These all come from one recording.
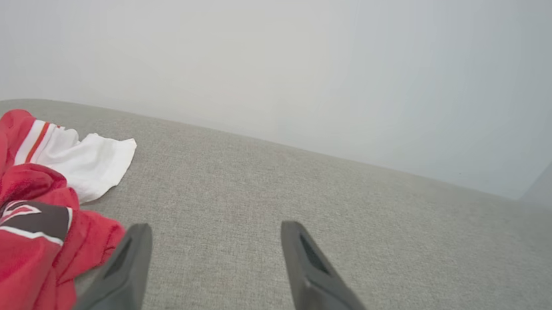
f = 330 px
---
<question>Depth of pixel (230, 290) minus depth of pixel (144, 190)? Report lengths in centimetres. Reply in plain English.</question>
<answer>Around -6.7 cm, I think.</answer>
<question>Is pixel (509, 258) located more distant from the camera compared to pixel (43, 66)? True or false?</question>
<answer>false</answer>
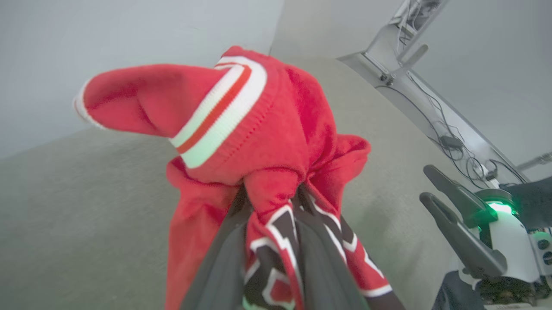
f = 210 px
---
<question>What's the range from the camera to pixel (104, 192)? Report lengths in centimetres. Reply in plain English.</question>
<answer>Roughly 22.8 cm.</answer>
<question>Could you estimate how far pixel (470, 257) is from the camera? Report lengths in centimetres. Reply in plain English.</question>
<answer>Pixel (470, 257) sits about 16.5 cm away.</answer>
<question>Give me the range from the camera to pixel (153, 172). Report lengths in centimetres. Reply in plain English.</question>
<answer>It's roughly 25.8 cm from the lens.</answer>
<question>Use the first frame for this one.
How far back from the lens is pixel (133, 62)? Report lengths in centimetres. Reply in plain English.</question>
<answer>57.5 cm from the camera.</answer>
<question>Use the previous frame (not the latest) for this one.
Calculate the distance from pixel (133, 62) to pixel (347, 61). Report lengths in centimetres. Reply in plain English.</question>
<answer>That's roughly 37.9 cm.</answer>
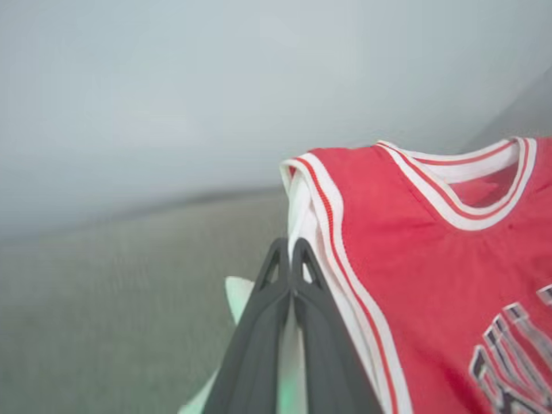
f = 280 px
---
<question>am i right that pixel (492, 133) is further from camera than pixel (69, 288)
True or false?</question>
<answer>true</answer>
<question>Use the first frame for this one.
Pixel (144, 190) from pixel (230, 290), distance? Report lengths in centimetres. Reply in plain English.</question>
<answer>I'd say 13.0 cm.</answer>
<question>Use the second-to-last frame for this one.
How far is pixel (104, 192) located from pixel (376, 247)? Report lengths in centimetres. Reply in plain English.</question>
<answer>They're about 36.8 cm apart.</answer>
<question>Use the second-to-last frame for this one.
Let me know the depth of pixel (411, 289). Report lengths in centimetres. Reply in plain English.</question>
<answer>30.5 cm or so.</answer>
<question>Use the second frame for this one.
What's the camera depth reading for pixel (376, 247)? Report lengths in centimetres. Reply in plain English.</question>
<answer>That's 32.0 cm.</answer>
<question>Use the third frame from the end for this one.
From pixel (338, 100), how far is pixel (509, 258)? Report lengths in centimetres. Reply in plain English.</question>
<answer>Roughly 38.3 cm in a straight line.</answer>
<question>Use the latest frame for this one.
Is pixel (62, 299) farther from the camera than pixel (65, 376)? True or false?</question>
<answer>true</answer>
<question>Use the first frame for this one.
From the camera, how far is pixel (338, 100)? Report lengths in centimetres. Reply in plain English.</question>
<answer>Estimated at 65.4 cm.</answer>
